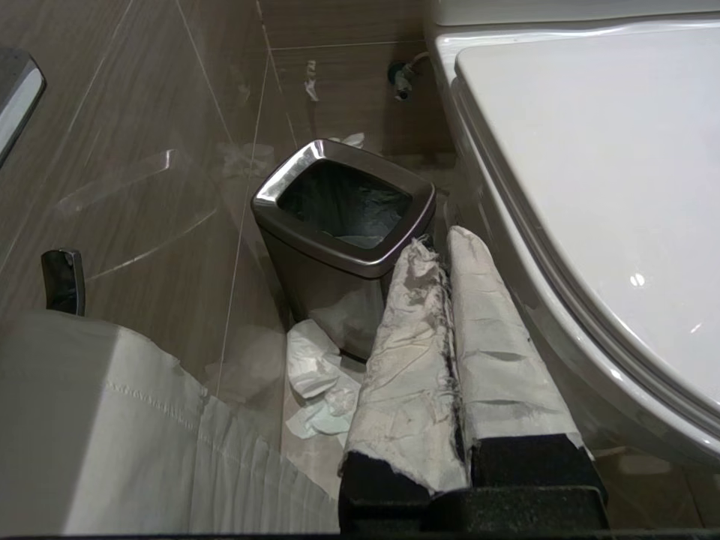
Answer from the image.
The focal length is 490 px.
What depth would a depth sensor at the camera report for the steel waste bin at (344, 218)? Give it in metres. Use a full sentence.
The range from the camera to the steel waste bin at (344, 218) is 0.751 meters.
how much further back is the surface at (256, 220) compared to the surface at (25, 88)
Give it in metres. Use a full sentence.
Depth-wise, the surface at (256, 220) exceeds the surface at (25, 88) by 0.499 meters.
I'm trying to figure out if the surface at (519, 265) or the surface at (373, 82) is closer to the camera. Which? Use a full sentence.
Of the surface at (519, 265) and the surface at (373, 82), nearest the camera position is the surface at (519, 265).
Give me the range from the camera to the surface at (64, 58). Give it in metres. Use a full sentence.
The distance between the lens and the surface at (64, 58) is 0.293 meters.
